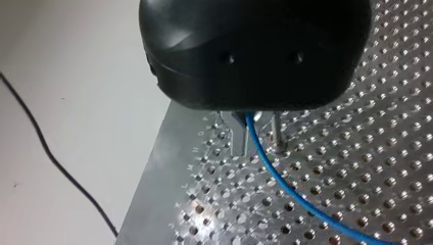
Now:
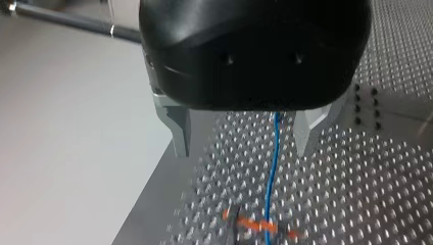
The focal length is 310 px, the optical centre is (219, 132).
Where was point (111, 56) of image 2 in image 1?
out of view
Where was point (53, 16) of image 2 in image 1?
out of view
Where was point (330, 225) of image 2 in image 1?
[382, 58]
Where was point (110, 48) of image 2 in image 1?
out of view
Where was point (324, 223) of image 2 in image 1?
[375, 58]
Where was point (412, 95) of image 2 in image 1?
out of view
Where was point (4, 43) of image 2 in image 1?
out of view
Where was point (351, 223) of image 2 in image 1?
[407, 52]
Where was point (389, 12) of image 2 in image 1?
out of view
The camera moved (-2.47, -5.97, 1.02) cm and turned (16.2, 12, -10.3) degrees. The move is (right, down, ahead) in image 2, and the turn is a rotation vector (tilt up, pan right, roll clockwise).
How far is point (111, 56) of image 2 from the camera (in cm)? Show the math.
Same point in image 1: out of view, so can't triangulate
Depth by eye ~ 167.3 cm
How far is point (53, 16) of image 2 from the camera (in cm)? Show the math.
Same point in image 1: out of view, so can't triangulate
Depth by eye ~ 70.2 cm
